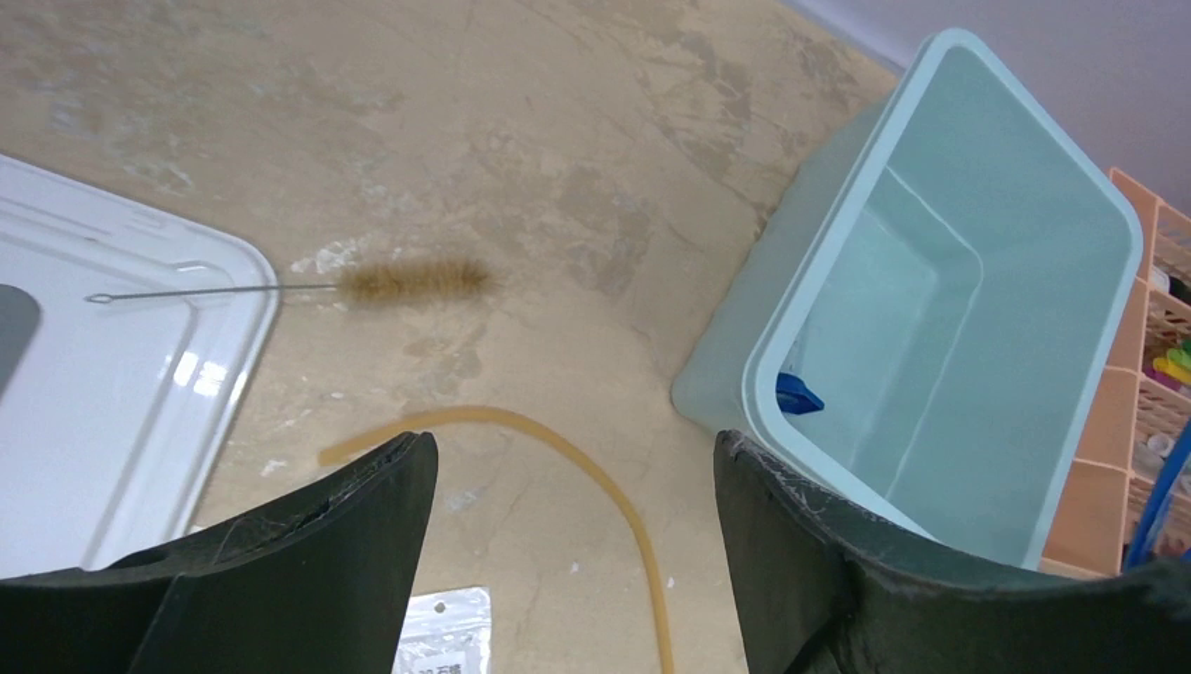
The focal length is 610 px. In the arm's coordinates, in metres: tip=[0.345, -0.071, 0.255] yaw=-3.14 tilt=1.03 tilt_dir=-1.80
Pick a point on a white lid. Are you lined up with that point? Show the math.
White lid: pixel (127, 393)
Going straight down, the gripper lands at: (448, 438)
Gap right in the picture ≈ -0.165 m
Gap up in the picture ≈ 0.022 m
Picture right, in the arm's axes = (cos(yaw), sin(yaw)) = (cos(-3.14), sin(-3.14)) = (-1.000, -0.002)
Picture up, in the arm's axes = (-sin(yaw), cos(yaw)) = (0.002, -1.000)
Move = gap right × picture right + gap up × picture up = -0.165 × (-1.000, -0.002) + 0.022 × (0.002, -1.000) = (0.165, -0.022) m
Target = tip + move = (0.345, -0.071) + (0.165, -0.022) = (0.510, -0.093) m
Length of the move = √(0.165² + (-0.022)²) = 0.166 m
Lined up (within 0.02 m)? 0.166 ≥ 0.02, so no
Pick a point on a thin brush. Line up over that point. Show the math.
Thin brush: pixel (408, 281)
Going straight down, the gripper lands at: (448, 438)
Gap right in the picture ≈ -0.029 m
Gap up in the picture ≈ 0.095 m
Picture right, in the arm's axes = (cos(yaw), sin(yaw)) = (cos(-3.14), sin(-3.14)) = (-1.000, -0.002)
Picture up, in the arm's axes = (-sin(yaw), cos(yaw)) = (0.002, -1.000)
Move = gap right × picture right + gap up × picture up = -0.029 × (-1.000, -0.002) + 0.095 × (0.002, -1.000) = (0.029, -0.095) m
Target = tip + move = (0.345, -0.071) + (0.029, -0.095) = (0.374, -0.166) m
Length of the move = √(0.029² + (-0.095)²) = 0.099 m
Lined up before the move (within 0.02 m)? 0.099 ≥ 0.02, so no
